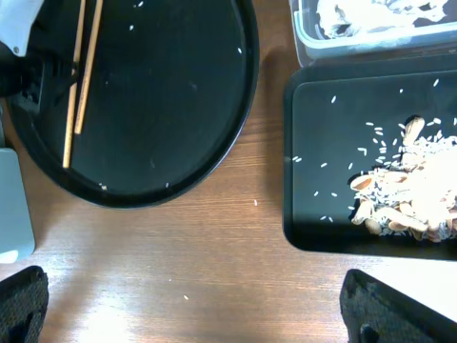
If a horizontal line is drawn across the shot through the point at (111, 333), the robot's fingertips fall above it.
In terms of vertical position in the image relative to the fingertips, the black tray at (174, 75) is further up.
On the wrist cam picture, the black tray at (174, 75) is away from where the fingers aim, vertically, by 1.9 cm up.
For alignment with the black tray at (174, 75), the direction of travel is left.
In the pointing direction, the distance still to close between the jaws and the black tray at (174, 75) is 32.6 cm.
